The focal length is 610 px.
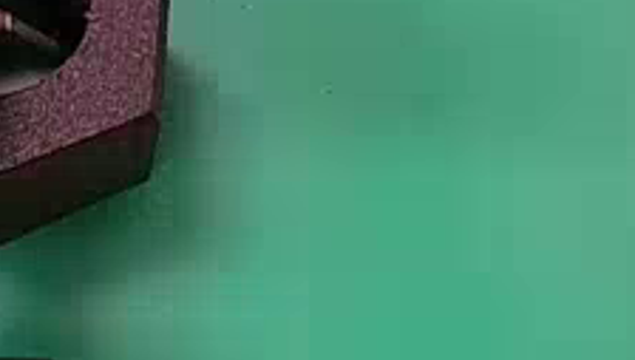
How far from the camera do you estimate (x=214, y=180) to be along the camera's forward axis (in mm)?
228

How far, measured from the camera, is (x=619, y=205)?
0.841ft

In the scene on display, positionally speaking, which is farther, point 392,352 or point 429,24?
point 429,24

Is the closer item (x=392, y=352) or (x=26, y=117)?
(x=26, y=117)

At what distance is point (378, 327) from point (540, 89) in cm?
12.6

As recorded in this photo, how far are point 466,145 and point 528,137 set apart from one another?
0.095 feet

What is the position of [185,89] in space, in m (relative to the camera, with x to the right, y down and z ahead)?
(-0.050, -0.034, 0.237)

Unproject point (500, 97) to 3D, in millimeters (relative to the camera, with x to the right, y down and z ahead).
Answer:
(77, -35, 260)

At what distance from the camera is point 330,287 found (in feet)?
0.74

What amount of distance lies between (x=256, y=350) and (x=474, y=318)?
82mm

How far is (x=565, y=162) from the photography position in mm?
256

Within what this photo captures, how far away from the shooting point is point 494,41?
0.884 ft

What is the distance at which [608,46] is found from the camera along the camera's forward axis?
0.923 ft

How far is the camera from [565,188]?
25.2cm

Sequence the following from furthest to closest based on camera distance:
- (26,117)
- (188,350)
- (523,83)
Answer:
(523,83), (188,350), (26,117)

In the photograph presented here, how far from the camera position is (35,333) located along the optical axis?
7.95 inches

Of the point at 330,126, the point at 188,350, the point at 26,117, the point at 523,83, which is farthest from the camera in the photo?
the point at 523,83

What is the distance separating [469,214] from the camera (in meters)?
0.24

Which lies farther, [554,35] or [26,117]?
[554,35]

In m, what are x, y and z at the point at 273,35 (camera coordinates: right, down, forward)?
(-0.018, -0.058, 0.250)

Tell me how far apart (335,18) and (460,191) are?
0.09m

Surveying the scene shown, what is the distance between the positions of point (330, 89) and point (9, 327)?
145mm

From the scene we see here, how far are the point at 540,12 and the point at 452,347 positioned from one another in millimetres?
158
